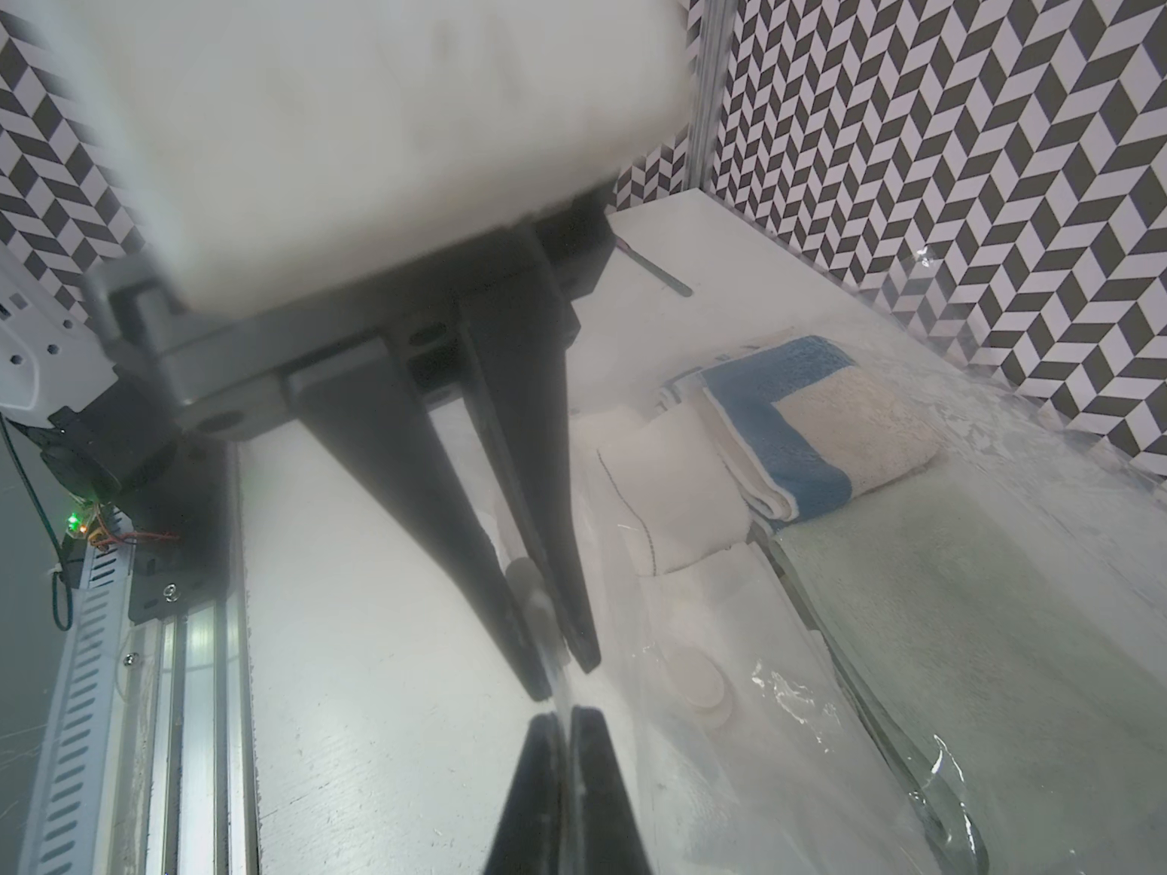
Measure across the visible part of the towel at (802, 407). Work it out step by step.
Physical size ~ 17.4 cm
Edges: (761, 348), (861, 494)
Size in pixels = sqrt((861 - 761)**2 + (494 - 348)**2) = 177 px
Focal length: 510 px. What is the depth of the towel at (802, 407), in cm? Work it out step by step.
Depth = focal length * physical size / size in pixels = 510 * 17.4 / 177 = 50.1 cm
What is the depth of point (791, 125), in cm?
61.9
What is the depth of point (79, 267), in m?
0.57
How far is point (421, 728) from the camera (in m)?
0.33
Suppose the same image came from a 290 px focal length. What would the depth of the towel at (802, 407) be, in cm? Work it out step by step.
Depth = focal length * physical size / size in pixels = 290 * 17.4 / 177 = 28.5 cm
